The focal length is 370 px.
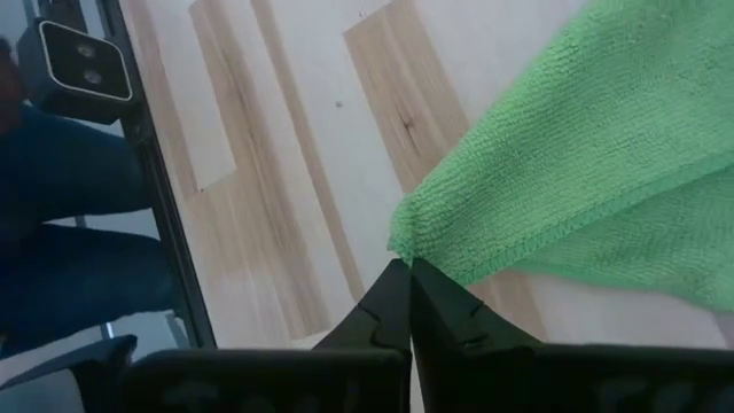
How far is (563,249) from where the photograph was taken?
0.472 feet

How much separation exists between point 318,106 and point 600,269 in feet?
0.48

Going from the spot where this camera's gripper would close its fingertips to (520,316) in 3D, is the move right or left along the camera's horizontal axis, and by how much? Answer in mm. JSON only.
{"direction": "right", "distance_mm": 52}

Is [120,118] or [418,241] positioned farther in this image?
[120,118]

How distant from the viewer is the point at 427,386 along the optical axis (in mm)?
80

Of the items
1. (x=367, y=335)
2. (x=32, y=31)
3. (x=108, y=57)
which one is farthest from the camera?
(x=108, y=57)

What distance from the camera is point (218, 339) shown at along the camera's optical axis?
21.7cm

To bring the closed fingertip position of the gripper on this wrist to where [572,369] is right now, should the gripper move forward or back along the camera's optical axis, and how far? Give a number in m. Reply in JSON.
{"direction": "back", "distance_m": 0.074}

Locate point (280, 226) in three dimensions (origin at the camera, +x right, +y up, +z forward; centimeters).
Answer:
(-4.7, -1.0, 19.9)

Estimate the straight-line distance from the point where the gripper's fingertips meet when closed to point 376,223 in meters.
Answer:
0.07

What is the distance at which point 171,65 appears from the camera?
9.15 inches

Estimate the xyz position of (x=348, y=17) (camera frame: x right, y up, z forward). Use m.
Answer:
(-0.010, 0.095, 0.184)

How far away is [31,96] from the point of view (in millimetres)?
203

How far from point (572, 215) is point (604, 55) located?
2.36 inches

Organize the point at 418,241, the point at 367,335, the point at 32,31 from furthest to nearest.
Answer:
the point at 32,31 > the point at 418,241 > the point at 367,335

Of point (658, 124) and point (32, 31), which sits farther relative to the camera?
point (32, 31)

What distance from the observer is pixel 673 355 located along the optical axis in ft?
0.12

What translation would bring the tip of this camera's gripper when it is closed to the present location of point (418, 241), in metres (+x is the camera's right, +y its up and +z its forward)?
(0.007, 0.007, 0.021)

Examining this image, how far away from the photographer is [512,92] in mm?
142

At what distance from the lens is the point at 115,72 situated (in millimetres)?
228

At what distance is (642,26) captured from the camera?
0.13 m

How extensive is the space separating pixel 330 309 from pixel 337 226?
42 millimetres

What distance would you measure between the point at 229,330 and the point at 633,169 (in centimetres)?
21.1

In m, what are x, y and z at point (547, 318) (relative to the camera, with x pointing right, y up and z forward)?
(0.072, -0.044, 0.149)

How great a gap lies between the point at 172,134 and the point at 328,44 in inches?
4.61

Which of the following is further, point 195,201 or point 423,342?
point 195,201

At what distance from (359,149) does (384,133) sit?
1.5 centimetres
